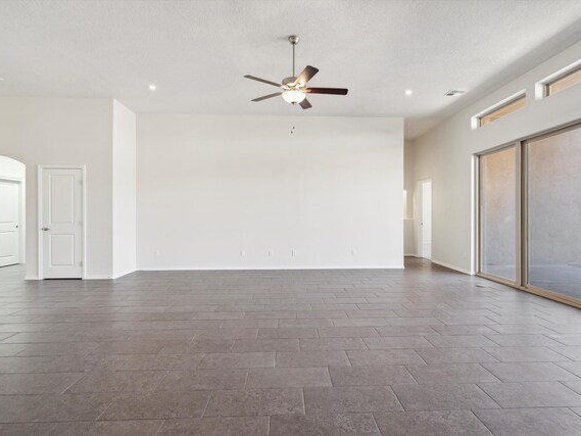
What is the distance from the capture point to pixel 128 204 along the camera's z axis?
697 cm

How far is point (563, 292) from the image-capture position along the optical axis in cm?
440

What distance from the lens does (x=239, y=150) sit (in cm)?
731

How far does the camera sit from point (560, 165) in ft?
14.7

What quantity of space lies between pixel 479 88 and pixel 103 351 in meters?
6.64

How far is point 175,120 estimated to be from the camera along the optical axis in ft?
23.9

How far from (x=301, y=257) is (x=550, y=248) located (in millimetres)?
4529

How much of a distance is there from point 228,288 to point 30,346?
271 cm

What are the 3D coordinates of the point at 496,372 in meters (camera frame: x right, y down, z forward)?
(1.60, 1.19, 2.42)

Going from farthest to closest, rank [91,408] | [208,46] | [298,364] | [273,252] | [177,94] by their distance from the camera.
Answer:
[273,252], [177,94], [208,46], [298,364], [91,408]

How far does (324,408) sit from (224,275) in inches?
191

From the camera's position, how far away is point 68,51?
4487 mm

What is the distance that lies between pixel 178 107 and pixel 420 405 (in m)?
6.73

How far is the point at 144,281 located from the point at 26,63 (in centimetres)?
381

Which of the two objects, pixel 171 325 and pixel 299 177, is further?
pixel 299 177

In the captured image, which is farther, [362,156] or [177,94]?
[362,156]

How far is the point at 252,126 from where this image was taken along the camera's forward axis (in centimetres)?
731

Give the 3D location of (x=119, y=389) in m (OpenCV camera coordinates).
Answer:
(-1.19, 1.20, 2.30)

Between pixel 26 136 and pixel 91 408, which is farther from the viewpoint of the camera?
pixel 26 136

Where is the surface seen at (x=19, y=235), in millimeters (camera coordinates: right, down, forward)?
(-6951, 446, 8596)

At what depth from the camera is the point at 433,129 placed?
327 inches

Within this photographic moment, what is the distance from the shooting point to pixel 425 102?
630 cm

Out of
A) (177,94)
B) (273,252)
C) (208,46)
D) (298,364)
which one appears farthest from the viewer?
(273,252)
